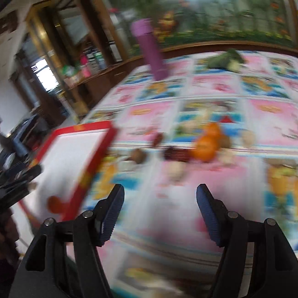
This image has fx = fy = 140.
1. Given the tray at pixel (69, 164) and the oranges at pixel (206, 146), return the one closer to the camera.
Going with the oranges.
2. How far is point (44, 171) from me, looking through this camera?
Maybe 30.3 centimetres.
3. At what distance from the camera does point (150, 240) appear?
Estimated at 13.4 centimetres.
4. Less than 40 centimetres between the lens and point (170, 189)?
Yes.
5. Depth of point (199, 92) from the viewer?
30.1 centimetres from the camera.
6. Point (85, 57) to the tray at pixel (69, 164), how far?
roughly 186.4 centimetres
